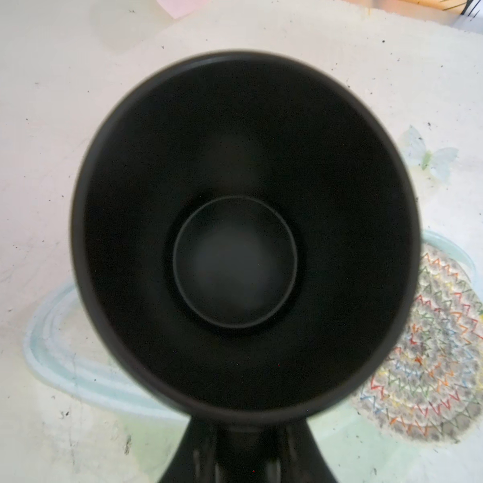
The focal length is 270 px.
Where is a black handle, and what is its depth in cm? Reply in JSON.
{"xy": [221, 453], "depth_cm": 6.1}
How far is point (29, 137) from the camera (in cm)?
18.0
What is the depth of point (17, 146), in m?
0.177
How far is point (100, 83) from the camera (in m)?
0.194
